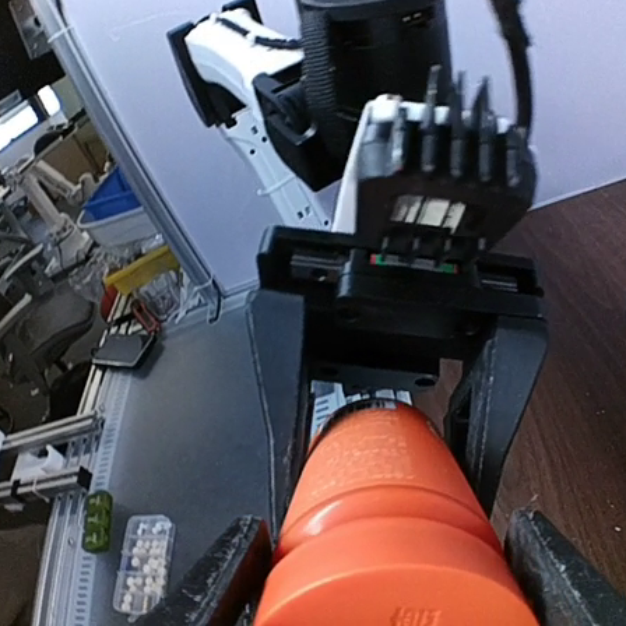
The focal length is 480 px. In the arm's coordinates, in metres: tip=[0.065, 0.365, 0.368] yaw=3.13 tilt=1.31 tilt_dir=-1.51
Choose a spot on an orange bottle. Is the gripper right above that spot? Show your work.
Orange bottle: at (390, 542)
Going straight down, the gripper lands at: (390, 541)
Error right in the picture ≈ 0.008 m
Error up in the picture ≈ -0.010 m
Picture right, in the arm's axes = (cos(yaw), sin(yaw)) = (cos(3.13), sin(3.13)) = (-1.000, 0.012)
Picture up, in the arm's axes = (-sin(yaw), cos(yaw)) = (-0.012, -1.000)
Move = error right · picture right + error up · picture up = 0.008 · (-1.000, 0.012) + (-0.010) · (-0.012, -1.000) = (-0.008, 0.010) m
Target = tip + move = (0.065, 0.365) + (-0.008, 0.010) = (0.057, 0.375) m
Length of the move = √((-0.008)² + 0.010²) = 0.013 m
Lined up (within 0.02 m)? 0.013 < 0.02, so yes
